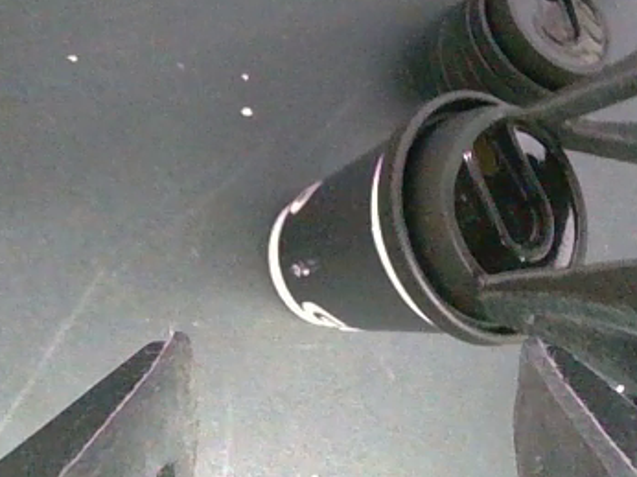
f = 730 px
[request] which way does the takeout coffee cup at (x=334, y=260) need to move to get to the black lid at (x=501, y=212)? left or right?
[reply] right
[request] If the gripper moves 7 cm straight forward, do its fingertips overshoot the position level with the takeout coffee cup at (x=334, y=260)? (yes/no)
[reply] no
